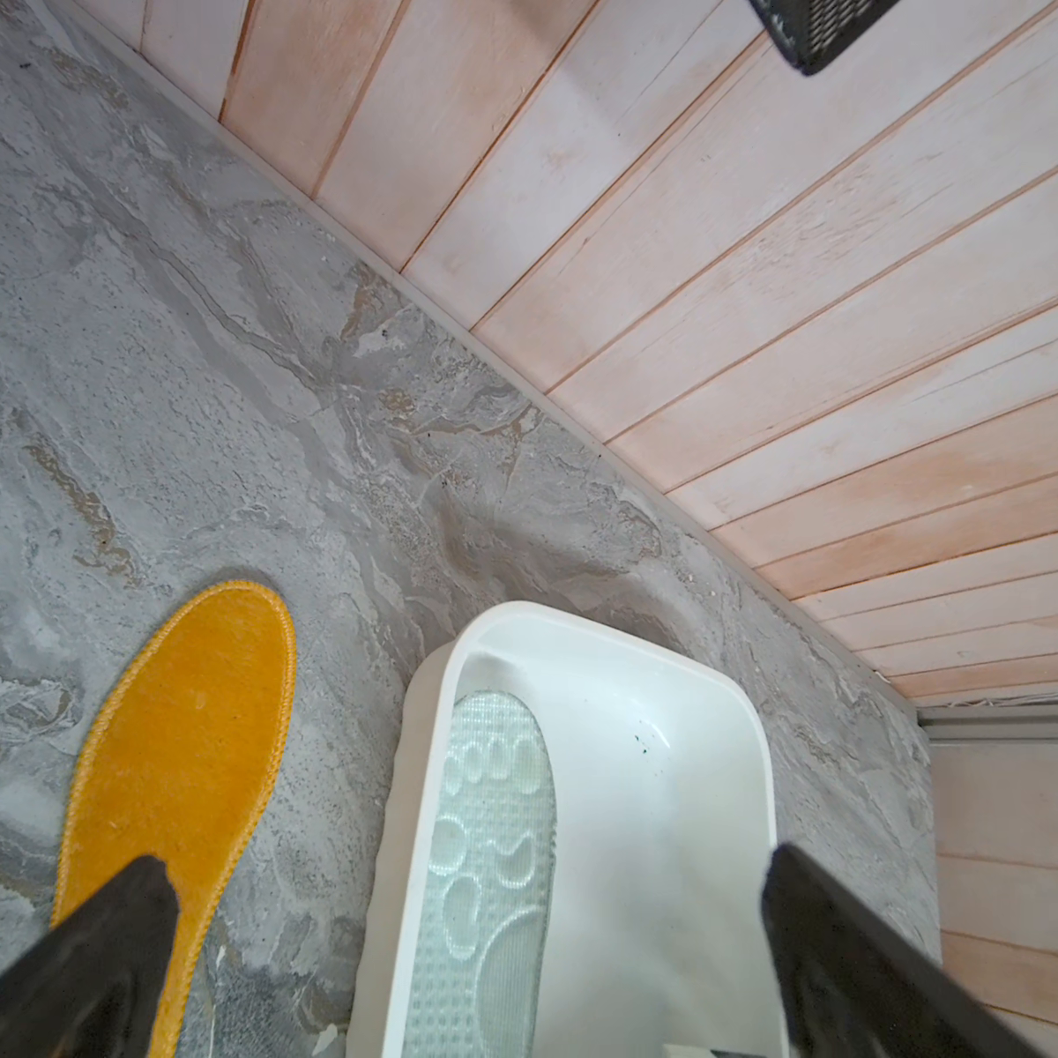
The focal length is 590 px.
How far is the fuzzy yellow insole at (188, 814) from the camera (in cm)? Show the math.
True span: about 7.4 cm
Edge pixels: (75, 772), (249, 837)
Span in pixels = sqrt((249 - 75)^2 + (837 - 772)^2) = 186 px
Depth = focal length * true span / span in pixels = 590 * 7.4 / 186 = 23.5 cm
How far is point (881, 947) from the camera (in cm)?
7.2
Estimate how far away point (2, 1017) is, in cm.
6.3
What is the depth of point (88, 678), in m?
0.250
